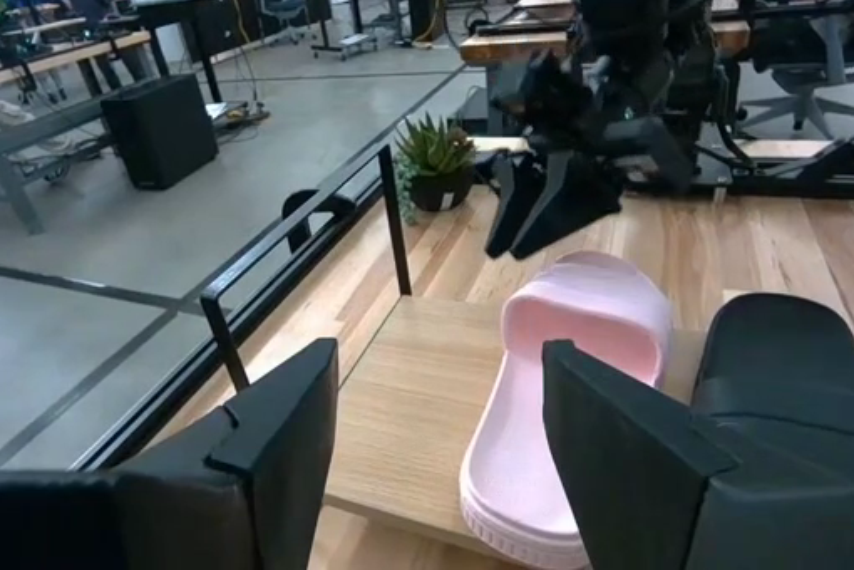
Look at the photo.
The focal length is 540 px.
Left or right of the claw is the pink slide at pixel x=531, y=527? right
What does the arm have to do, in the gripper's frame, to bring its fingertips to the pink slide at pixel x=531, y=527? 50 mm to the right, 136 mm down, 94 mm forward
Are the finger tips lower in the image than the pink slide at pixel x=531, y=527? nope
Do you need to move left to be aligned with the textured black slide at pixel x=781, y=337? nope
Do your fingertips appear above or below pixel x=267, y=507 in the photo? above
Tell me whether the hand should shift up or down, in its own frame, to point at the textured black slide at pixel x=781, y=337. down
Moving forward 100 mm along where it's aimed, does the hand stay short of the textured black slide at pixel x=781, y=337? yep
